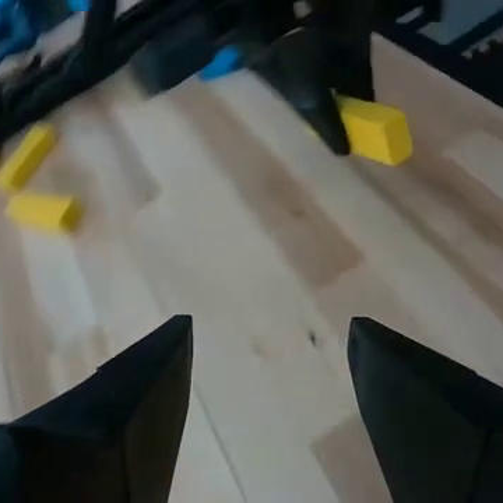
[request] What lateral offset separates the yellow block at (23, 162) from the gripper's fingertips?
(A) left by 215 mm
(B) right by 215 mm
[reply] (A)
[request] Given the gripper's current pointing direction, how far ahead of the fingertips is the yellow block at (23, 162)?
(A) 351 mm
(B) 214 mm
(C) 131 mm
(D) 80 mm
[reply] (A)
